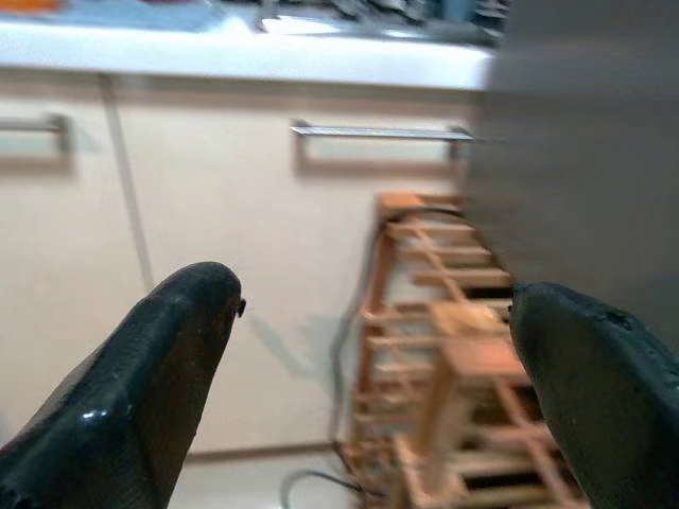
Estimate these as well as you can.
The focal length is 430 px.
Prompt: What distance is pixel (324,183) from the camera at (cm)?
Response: roughly 50.1 centimetres

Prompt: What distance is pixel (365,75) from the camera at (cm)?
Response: roughly 43.5 centimetres

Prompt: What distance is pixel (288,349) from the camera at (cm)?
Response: roughly 65.3 centimetres

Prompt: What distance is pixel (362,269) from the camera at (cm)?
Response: roughly 57.0 centimetres

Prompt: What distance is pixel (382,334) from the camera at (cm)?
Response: roughly 61.1 centimetres

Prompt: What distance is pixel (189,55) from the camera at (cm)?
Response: roughly 41.0 centimetres

